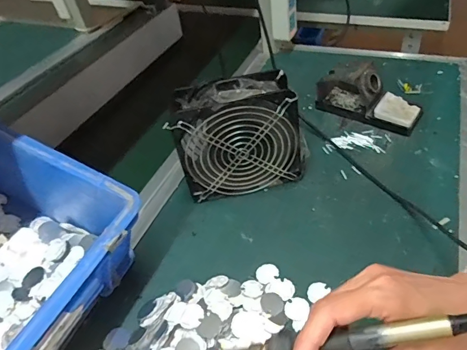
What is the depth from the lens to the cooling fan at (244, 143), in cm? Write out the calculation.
Edges: (164, 128), (297, 101)
True span across the line of sight ≈ 17.4 cm
Apparent span = √((297 − 164)² + (128 − 101)²) = 136 px
Focal length ≈ 390 px
Depth = focal length × true span ÷ apparent span = 390 × 17.4 ÷ 136 = 49.9 cm
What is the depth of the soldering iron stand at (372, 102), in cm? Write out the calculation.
Edges: (317, 81), (422, 113)
True span across the line of sight ≈ 17.2 cm
Apparent span = √((422 − 317)² + (113 − 81)²) = 110 px
Depth = focal length × true span ÷ apparent span = 390 × 17.2 ÷ 110 = 61.0 cm
